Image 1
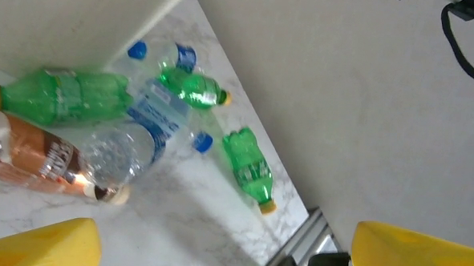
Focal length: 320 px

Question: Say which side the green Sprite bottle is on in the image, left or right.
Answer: left

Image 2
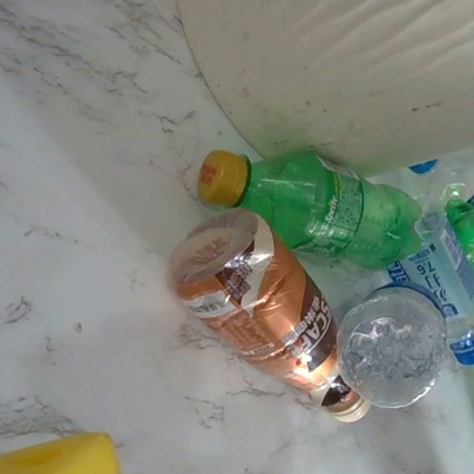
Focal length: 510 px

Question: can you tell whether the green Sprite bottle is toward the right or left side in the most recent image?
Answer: right

